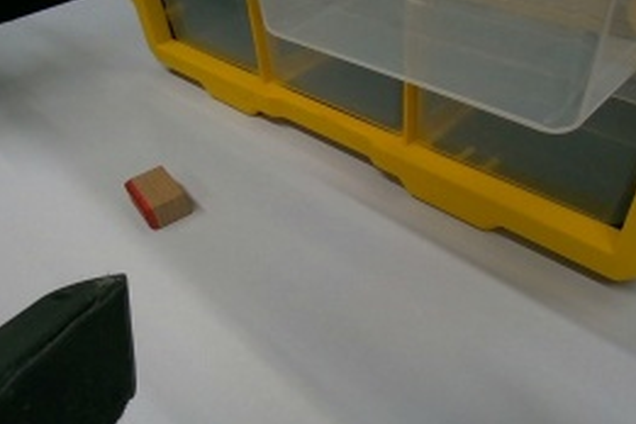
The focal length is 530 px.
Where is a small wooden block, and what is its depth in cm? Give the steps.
Pixel: (162, 198)
Edge pixels: (136, 208), (182, 185)
Size in the image = sqrt((182 - 136)^2 + (208 - 185)^2) = 51 px
Real size ≈ 2.8 cm
Distance from the camera = focal length * real size / size in the image = 530 * 2.8 / 51 = 29.1 cm
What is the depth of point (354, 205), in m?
0.30
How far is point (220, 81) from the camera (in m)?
0.38
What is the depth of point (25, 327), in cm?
7.0
